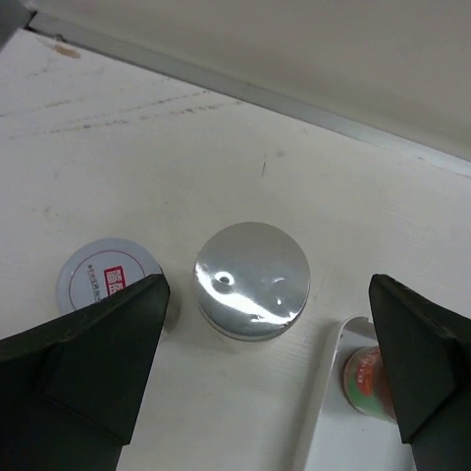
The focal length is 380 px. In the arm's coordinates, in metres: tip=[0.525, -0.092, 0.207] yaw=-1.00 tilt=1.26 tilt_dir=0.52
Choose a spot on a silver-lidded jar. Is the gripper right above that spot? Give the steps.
Silver-lidded jar: pixel (252, 280)
Going straight down, the gripper lands at: (258, 303)
Offset right in the picture ≈ -0.002 m
Offset up in the picture ≈ 0.011 m
Picture right, in the arm's axes = (cos(yaw), sin(yaw)) = (cos(-1.00), sin(-1.00)) = (0.540, -0.841)
Picture up, in the arm's axes = (-sin(yaw), cos(yaw)) = (0.841, 0.540)
Move = offset right × picture right + offset up × picture up = -0.002 × (0.540, -0.841) + 0.011 × (0.841, 0.540) = (0.008, 0.008) m
Target = tip + move = (0.525, -0.092) + (0.008, 0.008) = (0.533, -0.084) m
Length of the move = √(0.008² + 0.008²) = 0.011 m
Lined up (within 0.02 m)? 0.011 < 0.02, so yes
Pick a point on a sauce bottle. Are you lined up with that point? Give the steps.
Sauce bottle: pixel (368, 381)
Going straight down, the gripper lands at: (258, 303)
Offset right in the picture ≈ 0.080 m
Offset up in the picture ≈ -0.033 m
Picture right, in the arm's axes = (cos(yaw), sin(yaw)) = (cos(-1.00), sin(-1.00)) = (0.540, -0.841)
Picture up, in the arm's axes = (-sin(yaw), cos(yaw)) = (0.841, 0.540)
Move = offset right × picture right + offset up × picture up = 0.080 × (0.540, -0.841) + (-0.033) × (0.841, 0.540) = (0.015, -0.085) m
Target = tip + move = (0.525, -0.092) + (0.015, -0.085) = (0.540, -0.177) m
Length of the move = √(0.015² + (-0.085)²) = 0.086 m
Lined up (within 0.02 m)? 0.086 ≥ 0.02, so no
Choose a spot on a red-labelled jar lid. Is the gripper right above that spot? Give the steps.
Red-labelled jar lid: pixel (109, 280)
Going straight down, the gripper lands at: (258, 303)
Offset right in the picture ≈ -0.085 m
Offset up in the picture ≈ 0.024 m
Picture right, in the arm's axes = (cos(yaw), sin(yaw)) = (cos(-1.00), sin(-1.00)) = (0.540, -0.841)
Picture up, in the arm's axes = (-sin(yaw), cos(yaw)) = (0.841, 0.540)
Move = offset right × picture right + offset up × picture up = -0.085 × (0.540, -0.841) + 0.024 × (0.841, 0.540) = (-0.026, 0.084) m
Target = tip + move = (0.525, -0.092) + (-0.026, 0.084) = (0.499, -0.008) m
Length of the move = √((-0.026)² + 0.084²) = 0.088 m
Lined up (within 0.02 m)? 0.088 ≥ 0.02, so no
